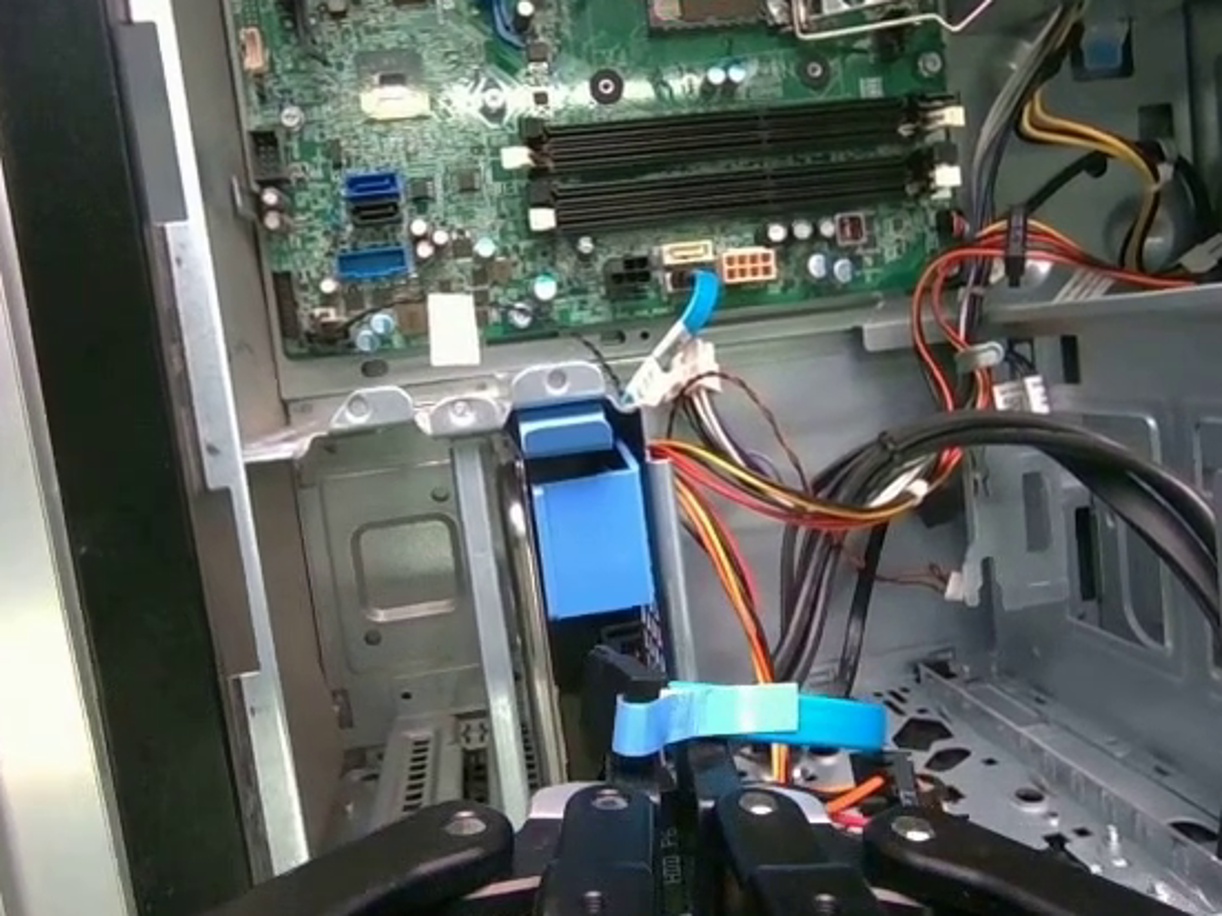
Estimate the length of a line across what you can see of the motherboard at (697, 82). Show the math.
Real size: about 24.7 cm
Endpoints: (248, 123), (941, 60)
Size in the image = sqrt((941 - 248)^2 + (123 - 60)^2) = 696 px
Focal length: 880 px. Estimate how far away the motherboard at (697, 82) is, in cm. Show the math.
Depth = focal length * real size / size in the image = 880 * 24.7 / 696 = 31.2 cm
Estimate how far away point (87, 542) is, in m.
0.141
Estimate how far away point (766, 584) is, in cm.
33.0
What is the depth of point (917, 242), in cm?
32.6
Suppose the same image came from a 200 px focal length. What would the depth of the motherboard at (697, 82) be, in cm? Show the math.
Depth = focal length * real size / size in the image = 200 * 24.7 / 696 = 7.1 cm
